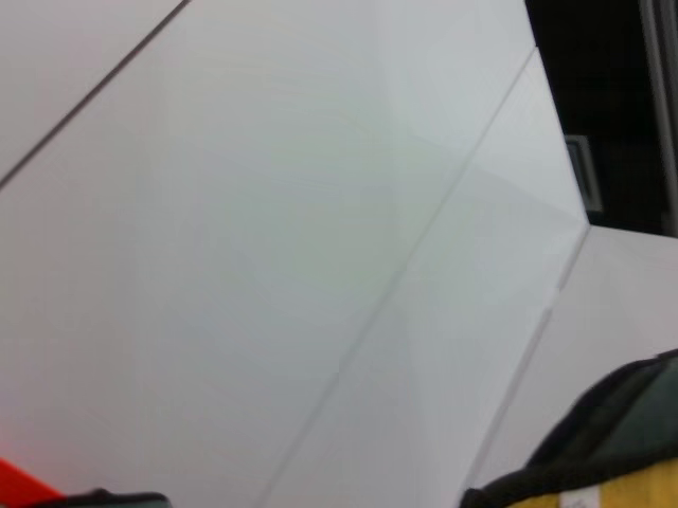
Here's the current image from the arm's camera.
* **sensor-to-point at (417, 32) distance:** 709 millimeters.
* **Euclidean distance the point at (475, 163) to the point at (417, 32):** 204 millimeters.
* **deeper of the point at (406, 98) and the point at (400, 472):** The point at (400, 472).
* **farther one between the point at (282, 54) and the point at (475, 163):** The point at (475, 163).
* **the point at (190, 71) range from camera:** 500 millimeters.
